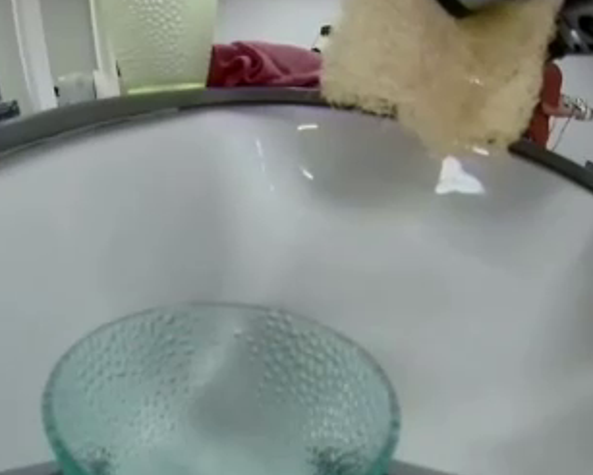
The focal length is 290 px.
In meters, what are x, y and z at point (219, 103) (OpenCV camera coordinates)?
(-0.051, -0.099, 0.208)

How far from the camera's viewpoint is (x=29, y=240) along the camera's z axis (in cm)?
7.5

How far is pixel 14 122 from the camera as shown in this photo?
77 millimetres

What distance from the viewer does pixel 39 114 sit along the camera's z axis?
8.7 cm

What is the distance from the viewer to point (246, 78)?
9.90 inches

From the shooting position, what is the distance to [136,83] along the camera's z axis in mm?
164

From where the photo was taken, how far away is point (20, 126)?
3.13 inches

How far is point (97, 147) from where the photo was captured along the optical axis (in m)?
0.111

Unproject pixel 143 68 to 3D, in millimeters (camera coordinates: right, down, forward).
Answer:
(-84, -108, 159)

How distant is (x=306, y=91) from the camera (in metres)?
0.262

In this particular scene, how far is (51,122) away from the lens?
3.62 inches
